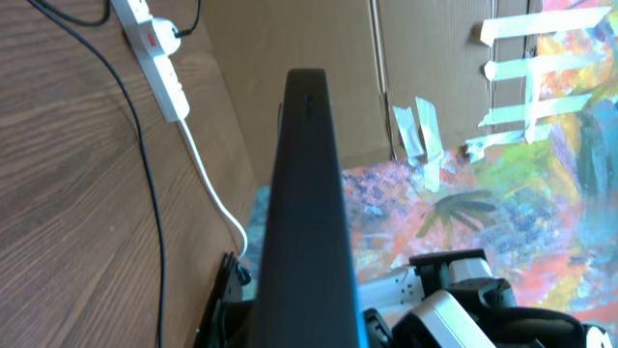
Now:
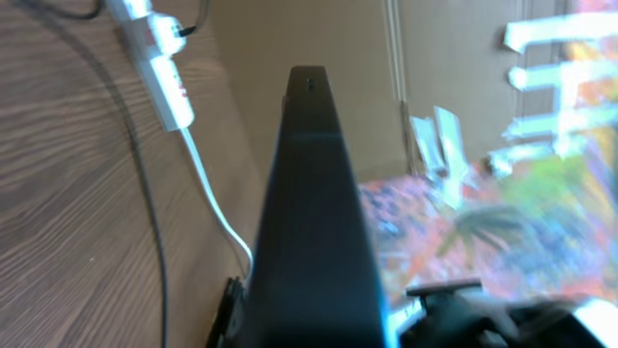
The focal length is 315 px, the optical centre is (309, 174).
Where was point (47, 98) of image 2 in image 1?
[72, 96]
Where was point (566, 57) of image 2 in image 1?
[536, 52]
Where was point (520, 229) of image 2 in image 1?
[495, 211]
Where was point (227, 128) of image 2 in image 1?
[221, 117]
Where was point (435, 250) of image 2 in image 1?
[417, 231]
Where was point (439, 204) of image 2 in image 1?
[420, 188]
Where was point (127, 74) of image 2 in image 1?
[133, 72]
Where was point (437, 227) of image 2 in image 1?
[418, 210]
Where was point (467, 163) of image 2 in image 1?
[445, 150]
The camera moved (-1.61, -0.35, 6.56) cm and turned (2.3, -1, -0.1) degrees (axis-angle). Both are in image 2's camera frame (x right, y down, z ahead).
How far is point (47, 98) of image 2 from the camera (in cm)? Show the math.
Match in image 1: (72, 96)
Lens distortion: small
With the camera's turn undone = (72, 96) rotated by (-2.3, 1, 0.1) degrees = (83, 110)
Parallax in x = 83 - 47 = 36 px
Pixels from centre = 83 - 309 = -226 px
Depth = (focal length × move right - pixels from centre × move ahead) / parallax = (315 × (-1.61) - (-226) × 6.56) / 36 = (-507.15 - (-1482.56)) / 36 = 975.41 / 36 = 27.1 cm
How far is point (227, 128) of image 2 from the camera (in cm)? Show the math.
Match in image 1: (221, 117)
Lens distortion: small
With the camera's turn undone = (221, 117) rotated by (-2.3, 1, 0.1) degrees = (228, 130)
Parallax in y = 130 - 128 = 2 px, too small to triangulate
Depth by eye ≈ 73.2 cm
